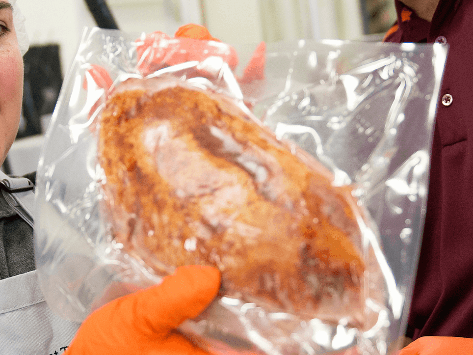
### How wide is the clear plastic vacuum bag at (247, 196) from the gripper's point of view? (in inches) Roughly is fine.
About 10 in.

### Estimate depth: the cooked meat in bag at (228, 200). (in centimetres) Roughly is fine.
About 61 cm.

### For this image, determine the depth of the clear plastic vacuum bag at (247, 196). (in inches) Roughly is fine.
About 24 in.

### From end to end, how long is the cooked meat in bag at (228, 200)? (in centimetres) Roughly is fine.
About 21 cm.

